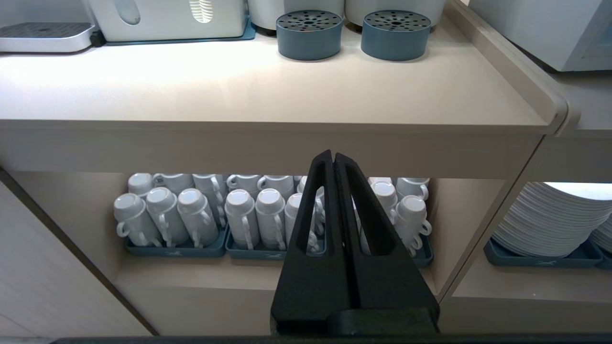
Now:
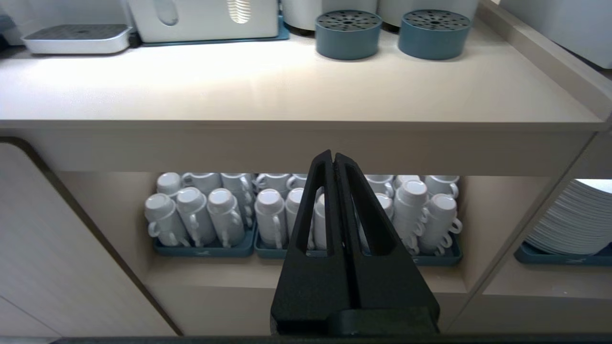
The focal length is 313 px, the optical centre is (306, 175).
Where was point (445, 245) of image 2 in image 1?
[416, 246]
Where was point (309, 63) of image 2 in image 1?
[273, 63]
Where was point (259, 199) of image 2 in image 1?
[228, 200]
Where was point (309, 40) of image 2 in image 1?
[273, 40]
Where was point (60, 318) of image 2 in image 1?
[33, 319]
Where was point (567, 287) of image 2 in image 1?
[537, 289]
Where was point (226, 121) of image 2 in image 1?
[173, 122]
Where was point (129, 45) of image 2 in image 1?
[91, 43]
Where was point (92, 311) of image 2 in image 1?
[64, 311]
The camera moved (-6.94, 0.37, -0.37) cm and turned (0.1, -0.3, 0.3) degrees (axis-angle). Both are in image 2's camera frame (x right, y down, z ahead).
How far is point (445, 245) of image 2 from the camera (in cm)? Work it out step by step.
Same point in image 1: (416, 246)
Lens distortion: small
Corrected for the turn = (416, 246) rotated by (-0.1, 0.3, -0.3) degrees = (418, 246)
Shift in x = 418 - 445 = -27 px
Pixels from centre = 418 - 306 = 112 px
Depth = (focal length · move right - pixels from centre · move ahead) / shift = (313 · (-6.94) - 112 · (-0.37)) / (-27) = (-2172.22 - (-41.44)) / (-27) = -2130.78 / (-27) = 78.9 cm
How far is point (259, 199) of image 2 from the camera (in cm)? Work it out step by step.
Same point in image 1: (228, 200)
Lens distortion: small
Corrected for the turn = (228, 200) rotated by (-0.1, 0.3, -0.3) degrees = (230, 201)
Shift in x = 230 - 259 = -29 px
Pixels from centre = 230 - 306 = -76 px
Depth = (focal length · move right - pixels from centre · move ahead) / shift = (313 · (-6.94) - (-76) · (-0.37)) / (-29) = (-2172.22 - 28.12) / (-29) = -2200.34 / (-29) = 75.9 cm
